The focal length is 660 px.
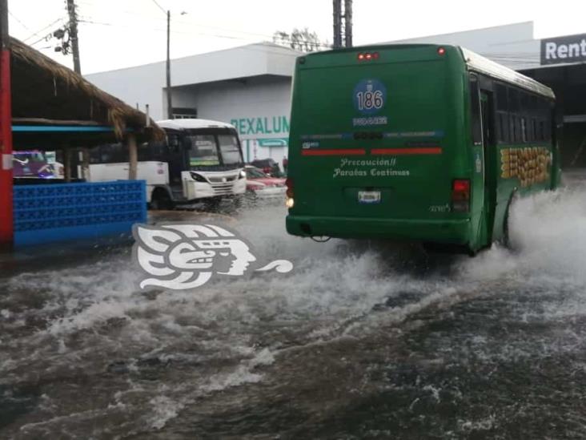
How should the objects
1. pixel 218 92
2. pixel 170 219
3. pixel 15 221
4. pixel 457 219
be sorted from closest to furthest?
pixel 457 219 → pixel 15 221 → pixel 170 219 → pixel 218 92

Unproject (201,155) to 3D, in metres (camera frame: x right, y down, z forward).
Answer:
(-2.68, -1.88, 19.44)

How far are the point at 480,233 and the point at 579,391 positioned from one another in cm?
389

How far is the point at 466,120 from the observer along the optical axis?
25.1ft

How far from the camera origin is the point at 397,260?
974cm

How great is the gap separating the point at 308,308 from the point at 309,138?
8.01 ft

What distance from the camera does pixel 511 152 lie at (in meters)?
9.85

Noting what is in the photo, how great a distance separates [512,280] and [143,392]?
17.5 ft

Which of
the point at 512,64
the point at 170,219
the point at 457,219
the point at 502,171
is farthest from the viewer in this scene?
the point at 512,64

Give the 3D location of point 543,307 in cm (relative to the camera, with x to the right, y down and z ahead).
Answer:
(266, 93, 705)

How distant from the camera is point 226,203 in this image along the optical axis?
21188 millimetres

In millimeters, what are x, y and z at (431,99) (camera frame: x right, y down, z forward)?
(1614, -1395, 7711)

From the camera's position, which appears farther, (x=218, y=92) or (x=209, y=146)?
(x=218, y=92)

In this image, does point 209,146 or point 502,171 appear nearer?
point 502,171

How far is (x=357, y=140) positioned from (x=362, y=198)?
28.3 inches

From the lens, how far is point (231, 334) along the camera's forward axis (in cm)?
614

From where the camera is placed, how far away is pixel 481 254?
9555mm

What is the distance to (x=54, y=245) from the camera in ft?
38.7

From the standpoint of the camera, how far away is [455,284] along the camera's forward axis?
830cm

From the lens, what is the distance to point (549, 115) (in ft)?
43.7

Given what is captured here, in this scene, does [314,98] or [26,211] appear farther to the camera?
[26,211]

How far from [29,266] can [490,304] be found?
262 inches

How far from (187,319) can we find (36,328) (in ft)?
4.76
